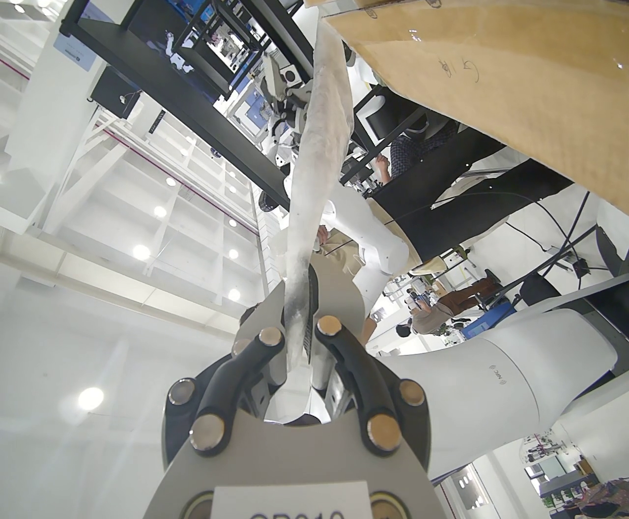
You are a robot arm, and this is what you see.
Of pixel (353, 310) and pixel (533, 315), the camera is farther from pixel (533, 315).
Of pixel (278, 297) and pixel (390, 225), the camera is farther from pixel (390, 225).
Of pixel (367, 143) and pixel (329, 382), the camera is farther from pixel (367, 143).
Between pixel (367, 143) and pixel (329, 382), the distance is 82.2 centimetres.
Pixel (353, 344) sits 7.6 centimetres from the camera.
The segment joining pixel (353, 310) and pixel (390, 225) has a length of 91.3 centimetres.
